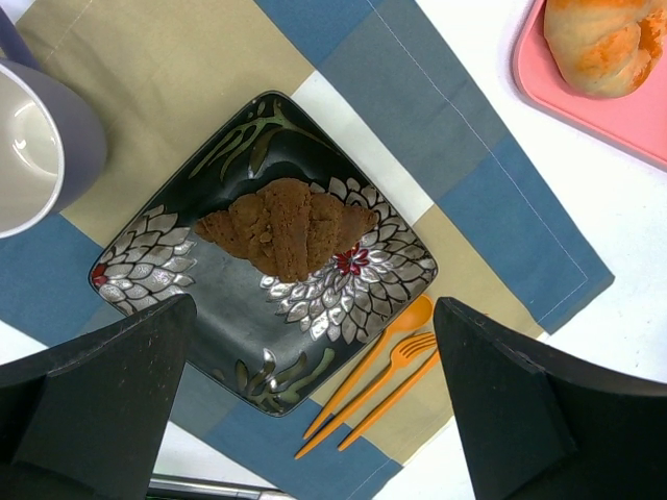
Prompt: Which way to the pink rectangular tray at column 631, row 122 from the tool tip, left or right?
Response: right

Prompt: I'm aiming for the black flowered plate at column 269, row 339: left or right from here?
Response: left

Prompt: How far apart are the jaw tips and the mug?
Response: 143 mm

Prompt: If the gripper moves 100 mm in the direction it points, is it still short of the black flowered plate, or not? Return a boolean.
Response: false

